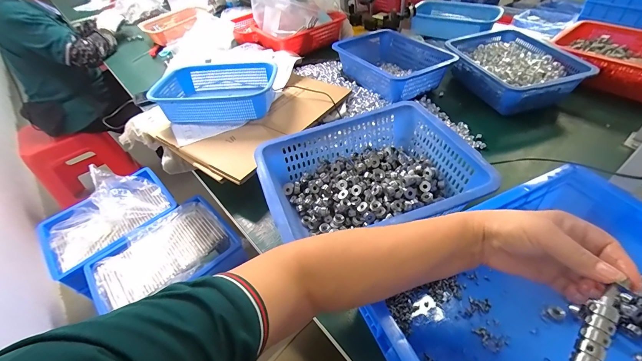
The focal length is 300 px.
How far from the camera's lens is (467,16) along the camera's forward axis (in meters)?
1.058

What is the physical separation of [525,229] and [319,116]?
1.718 feet

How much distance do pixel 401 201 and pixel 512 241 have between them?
0.769 feet

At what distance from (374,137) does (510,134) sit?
0.355 metres

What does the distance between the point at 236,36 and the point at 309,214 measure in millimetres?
950

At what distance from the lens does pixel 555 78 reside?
0.705 meters

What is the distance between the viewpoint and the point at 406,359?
0.311 metres

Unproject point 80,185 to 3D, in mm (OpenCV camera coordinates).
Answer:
(-1650, 35, 2045)

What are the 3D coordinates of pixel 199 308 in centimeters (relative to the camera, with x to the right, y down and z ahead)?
(-9.5, 10.0, 23.2)

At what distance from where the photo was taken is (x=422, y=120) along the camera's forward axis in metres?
0.596

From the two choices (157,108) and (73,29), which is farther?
(73,29)

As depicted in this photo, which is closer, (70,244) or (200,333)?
(200,333)

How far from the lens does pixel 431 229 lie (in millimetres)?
327

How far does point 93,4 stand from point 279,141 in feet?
7.928

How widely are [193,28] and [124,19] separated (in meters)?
0.544

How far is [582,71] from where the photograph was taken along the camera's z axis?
27.42 inches

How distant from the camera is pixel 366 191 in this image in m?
0.546

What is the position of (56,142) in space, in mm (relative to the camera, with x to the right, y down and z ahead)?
(-1282, -183, 1448)

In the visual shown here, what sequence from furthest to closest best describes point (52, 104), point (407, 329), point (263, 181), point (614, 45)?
point (52, 104) → point (614, 45) → point (263, 181) → point (407, 329)

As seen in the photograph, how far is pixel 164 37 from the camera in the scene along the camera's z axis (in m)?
1.287

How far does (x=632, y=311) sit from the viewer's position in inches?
15.36

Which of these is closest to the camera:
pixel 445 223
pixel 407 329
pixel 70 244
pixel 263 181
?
pixel 445 223

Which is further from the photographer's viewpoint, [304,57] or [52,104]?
[52,104]
